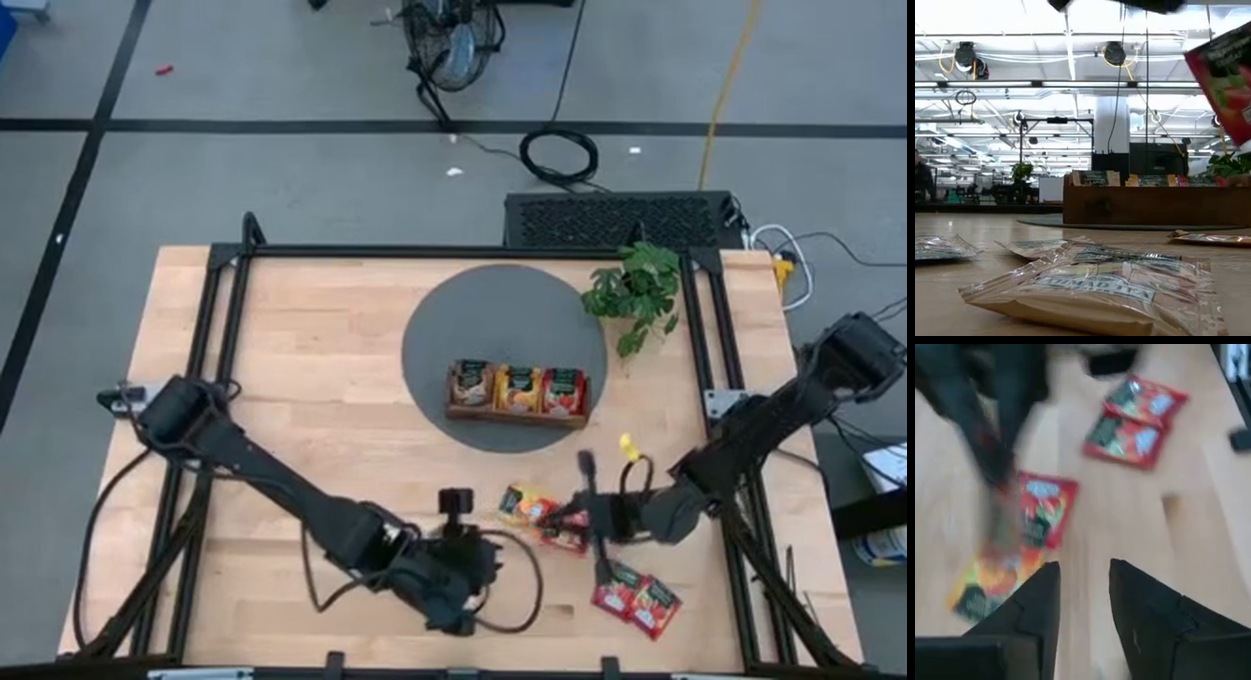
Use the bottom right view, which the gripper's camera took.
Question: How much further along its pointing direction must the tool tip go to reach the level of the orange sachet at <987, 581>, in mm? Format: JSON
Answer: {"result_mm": 127}

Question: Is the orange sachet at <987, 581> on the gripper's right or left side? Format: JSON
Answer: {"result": "left"}

